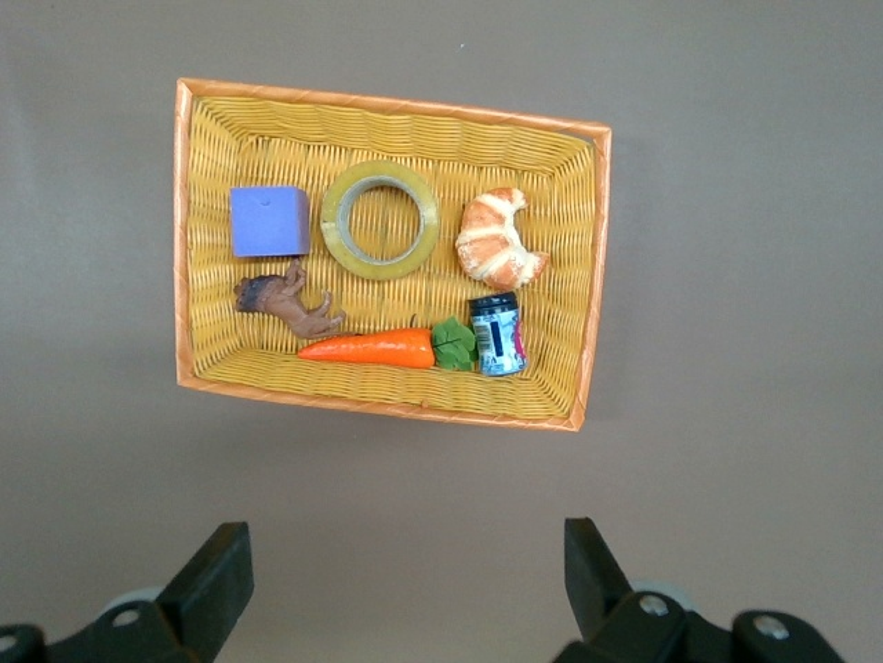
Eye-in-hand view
Question: Tool frame: the tape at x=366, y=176's up/down offset from the tool axis (meters)?
Answer: up: 0.168

Question: Tell me the sideways distance I'd have to cover to line up with the tape. Report lengths in meters.
Answer: left: 0.060

Question: Along the tool's pointing axis, how far past the tip is the tape (meters)? Digits only.
Answer: 0.366

